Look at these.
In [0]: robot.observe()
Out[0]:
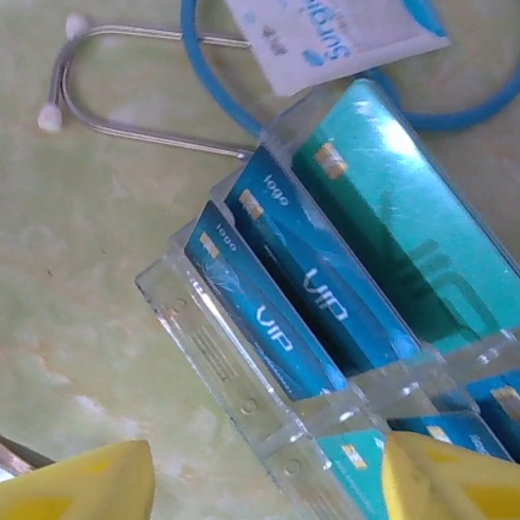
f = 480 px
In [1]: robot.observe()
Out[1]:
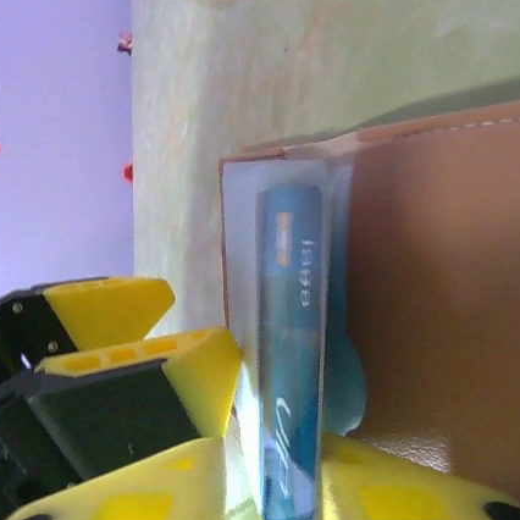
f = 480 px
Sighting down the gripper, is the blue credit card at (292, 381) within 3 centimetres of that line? yes
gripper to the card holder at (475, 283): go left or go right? Hmm, right.
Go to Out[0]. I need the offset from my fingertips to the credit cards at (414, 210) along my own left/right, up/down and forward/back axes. Go 4.6 centimetres to the right, 2.8 centimetres up and 7.1 centimetres forward.
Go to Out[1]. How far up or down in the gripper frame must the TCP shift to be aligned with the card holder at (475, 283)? 3.7 centimetres up.
